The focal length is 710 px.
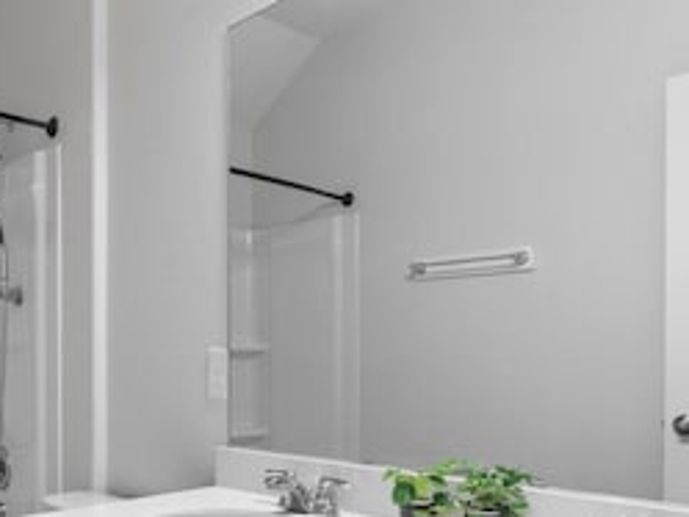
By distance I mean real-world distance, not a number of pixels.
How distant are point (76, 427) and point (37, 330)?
38 centimetres

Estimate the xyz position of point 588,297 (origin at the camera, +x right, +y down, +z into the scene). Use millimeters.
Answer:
(390, 75, 1266)

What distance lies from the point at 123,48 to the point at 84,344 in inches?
35.5

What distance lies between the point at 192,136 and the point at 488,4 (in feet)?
2.71

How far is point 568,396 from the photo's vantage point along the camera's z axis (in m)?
1.27

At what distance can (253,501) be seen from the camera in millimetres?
1581

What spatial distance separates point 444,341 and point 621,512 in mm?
437

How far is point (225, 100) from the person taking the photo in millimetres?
1849

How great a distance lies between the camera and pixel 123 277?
2.06 metres

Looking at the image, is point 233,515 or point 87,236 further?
point 87,236

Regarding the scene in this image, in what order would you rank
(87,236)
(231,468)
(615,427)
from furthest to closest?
(87,236)
(231,468)
(615,427)

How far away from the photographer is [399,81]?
1.56 m

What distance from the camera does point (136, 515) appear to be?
139 cm

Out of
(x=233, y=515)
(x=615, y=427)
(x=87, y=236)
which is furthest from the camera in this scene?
(x=87, y=236)

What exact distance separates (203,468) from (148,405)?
0.89 ft

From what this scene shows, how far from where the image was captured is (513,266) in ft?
4.44

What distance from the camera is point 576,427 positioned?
4.09 feet

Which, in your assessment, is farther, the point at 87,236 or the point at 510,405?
the point at 87,236

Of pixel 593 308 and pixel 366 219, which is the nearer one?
pixel 593 308

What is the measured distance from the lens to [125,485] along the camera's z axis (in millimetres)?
1952

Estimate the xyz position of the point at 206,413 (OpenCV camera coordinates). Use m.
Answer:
(-0.37, 0.41, 1.79)

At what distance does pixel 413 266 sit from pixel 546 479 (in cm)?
48

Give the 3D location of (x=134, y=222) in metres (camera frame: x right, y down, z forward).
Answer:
(-0.63, -0.10, 2.04)
